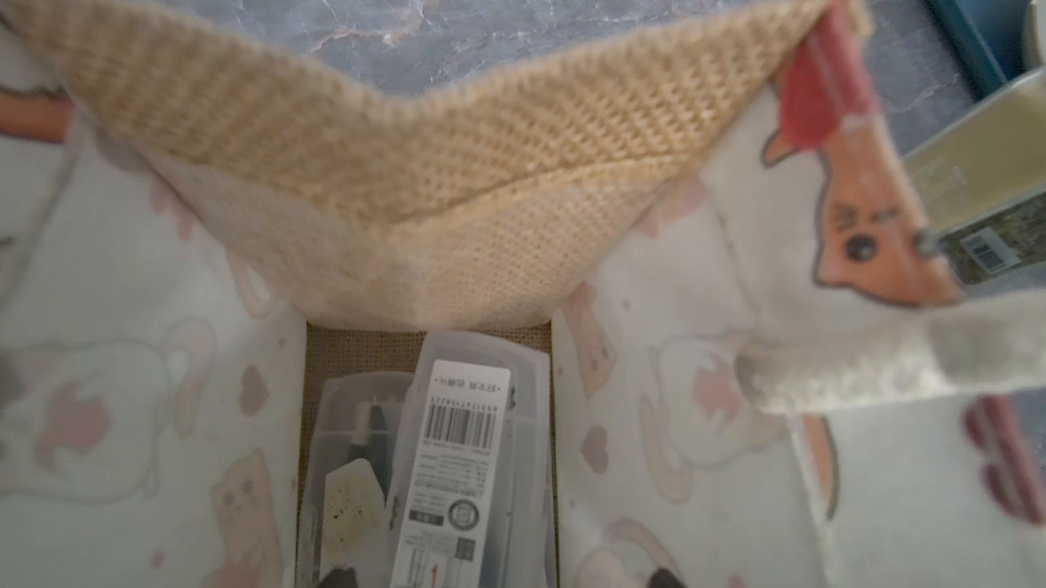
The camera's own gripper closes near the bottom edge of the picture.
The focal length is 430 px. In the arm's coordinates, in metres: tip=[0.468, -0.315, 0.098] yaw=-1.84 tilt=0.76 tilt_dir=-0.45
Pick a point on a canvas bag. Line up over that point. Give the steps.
Canvas bag: at (91, 484)
Spot straight below the gripper: (491, 566)
Offset right in the picture ≈ -0.080 m
Offset up in the picture ≈ 0.020 m
Picture right, in the arm's axes = (cos(yaw), sin(yaw)) = (cos(-1.84), sin(-1.84)) = (-0.266, -0.964)
Picture up, in the arm's axes = (-sin(yaw), cos(yaw)) = (0.964, -0.266)
Move = offset right · picture right + offset up · picture up = -0.080 · (-0.266, -0.964) + 0.020 · (0.964, -0.266) = (0.041, 0.072) m
New position = tip + move = (0.468, -0.315) + (0.041, 0.072) = (0.509, -0.243) m
Length of the move = √(0.041² + 0.072²) = 0.083 m
Lined up before the move (within 0.02 m)? 0.083 ≥ 0.02, so no
